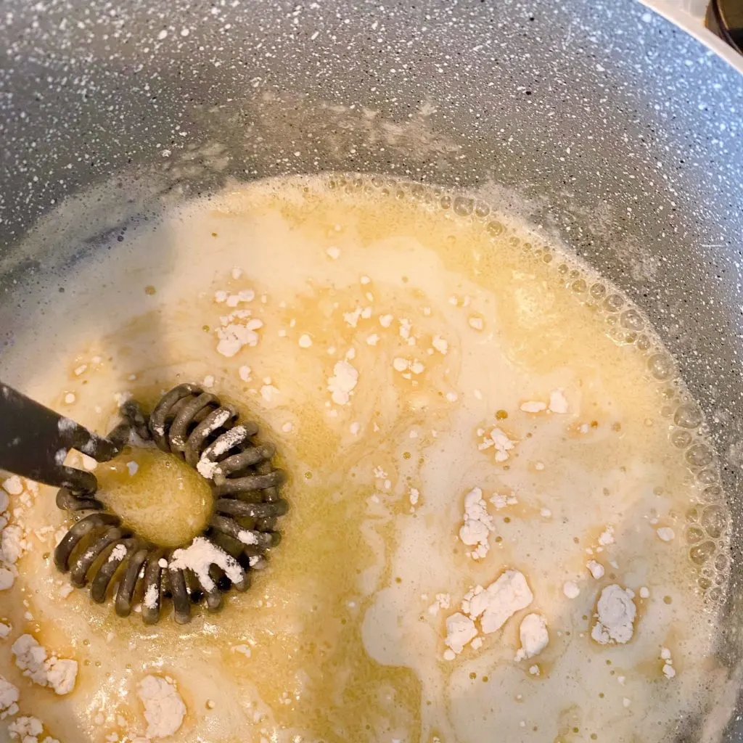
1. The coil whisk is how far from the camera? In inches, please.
11.4 in.
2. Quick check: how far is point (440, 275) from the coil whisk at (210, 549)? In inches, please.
4.0 in.
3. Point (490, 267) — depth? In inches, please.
12.6 in.
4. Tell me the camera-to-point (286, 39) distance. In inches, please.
11.5 in.
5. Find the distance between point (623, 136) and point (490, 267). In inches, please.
2.2 in.
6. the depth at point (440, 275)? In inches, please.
12.6 in.
